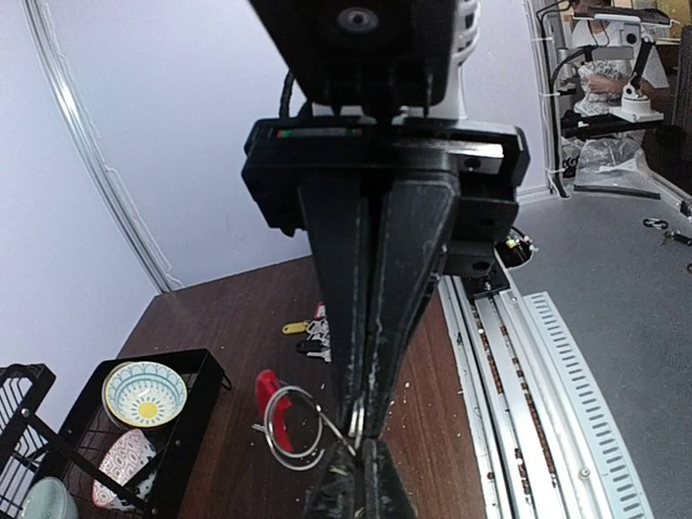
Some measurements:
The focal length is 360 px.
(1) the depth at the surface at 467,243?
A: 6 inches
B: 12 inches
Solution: A
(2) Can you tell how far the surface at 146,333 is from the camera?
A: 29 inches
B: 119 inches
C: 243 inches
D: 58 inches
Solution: A
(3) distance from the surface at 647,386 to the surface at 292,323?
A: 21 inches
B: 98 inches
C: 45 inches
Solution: A
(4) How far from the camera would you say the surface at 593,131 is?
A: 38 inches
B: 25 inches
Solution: A
